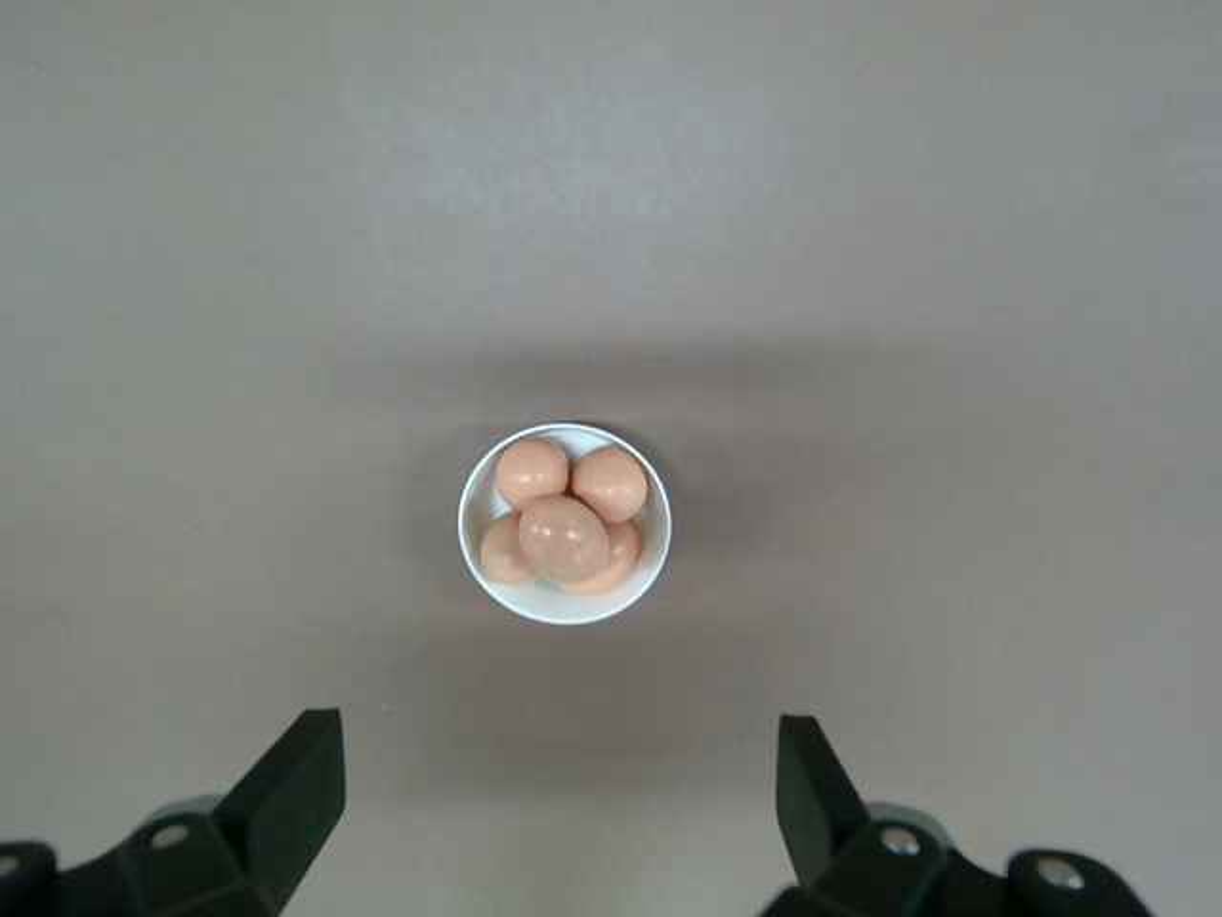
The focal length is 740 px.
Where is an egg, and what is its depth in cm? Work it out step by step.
Position in the image: (566, 545)
Edges: (520, 539), (608, 539)
Span in pixels = 608 - 520 = 88 px
Actual span ≈ 4.7 cm
Distance = focal length * actual span / span in pixels = 740 * 4.7 / 88 = 39.5 cm
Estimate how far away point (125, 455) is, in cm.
44.5
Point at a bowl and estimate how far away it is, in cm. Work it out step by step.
Position in the image: (541, 600)
Edges: (459, 523), (671, 523)
Span in pixels = 671 - 459 = 212 px
Actual span ≈ 12.1 cm
Distance = focal length * actual span / span in pixels = 740 * 12.1 / 212 = 42.2 cm
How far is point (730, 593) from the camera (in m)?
0.474
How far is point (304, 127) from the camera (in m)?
0.398
